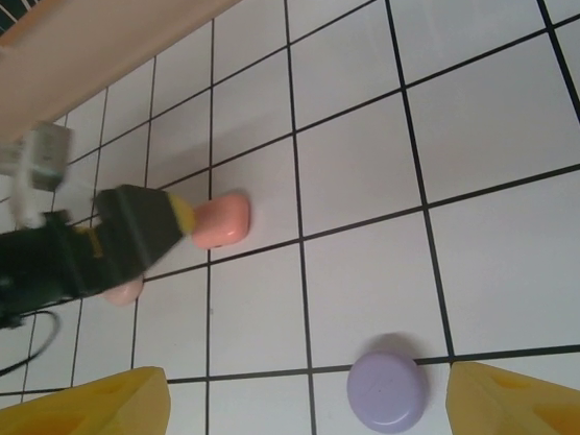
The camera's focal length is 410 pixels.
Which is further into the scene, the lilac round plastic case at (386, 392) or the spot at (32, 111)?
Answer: It would be the spot at (32, 111).
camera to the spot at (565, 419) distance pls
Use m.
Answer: It's 0.067 m away.
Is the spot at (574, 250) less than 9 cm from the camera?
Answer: no
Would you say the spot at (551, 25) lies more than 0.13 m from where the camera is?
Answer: yes
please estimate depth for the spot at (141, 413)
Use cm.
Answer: 7.9 cm.
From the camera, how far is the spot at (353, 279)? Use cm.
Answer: Depth: 29.4 cm.
